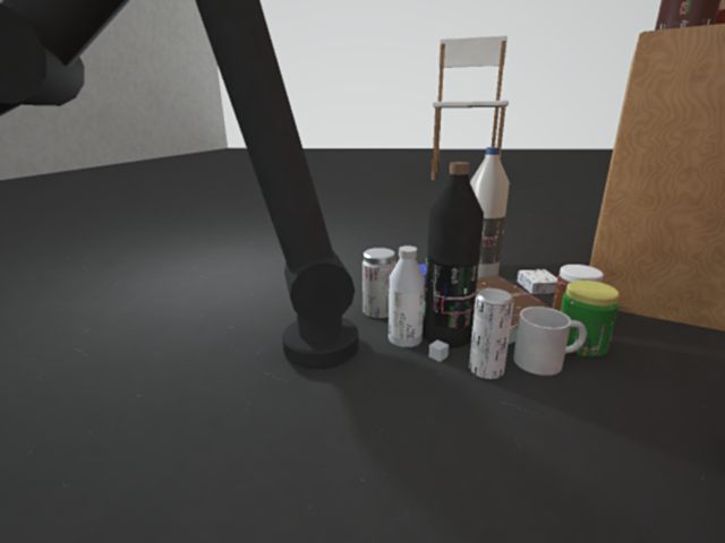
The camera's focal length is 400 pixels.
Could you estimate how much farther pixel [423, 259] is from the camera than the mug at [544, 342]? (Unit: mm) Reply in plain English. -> by 528 millimeters
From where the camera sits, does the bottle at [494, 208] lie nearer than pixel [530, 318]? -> nope
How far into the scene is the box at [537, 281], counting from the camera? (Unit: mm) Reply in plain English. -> It's roughly 901 millimeters from the lens.
